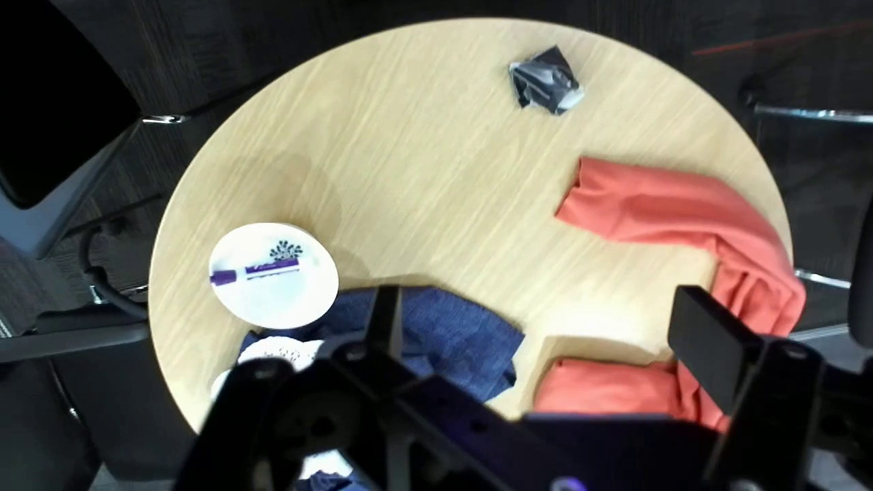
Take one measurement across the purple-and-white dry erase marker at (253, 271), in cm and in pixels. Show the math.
Real size ≈ 10.2 cm
Endpoints: (210, 279), (299, 264)
Apparent size = √((299 - 210)² + (279 - 264)²) = 90 px
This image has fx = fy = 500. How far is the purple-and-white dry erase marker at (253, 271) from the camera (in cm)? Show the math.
Depth = focal length · real size / apparent size = 500 · 10.2 / 90 = 56.7 cm
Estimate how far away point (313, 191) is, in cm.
61.1
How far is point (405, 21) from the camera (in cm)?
123.6
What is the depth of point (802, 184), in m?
1.514
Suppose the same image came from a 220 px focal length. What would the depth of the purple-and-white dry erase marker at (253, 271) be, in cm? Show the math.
Depth = focal length · real size / apparent size = 220 · 10.2 / 90 = 24.9 cm
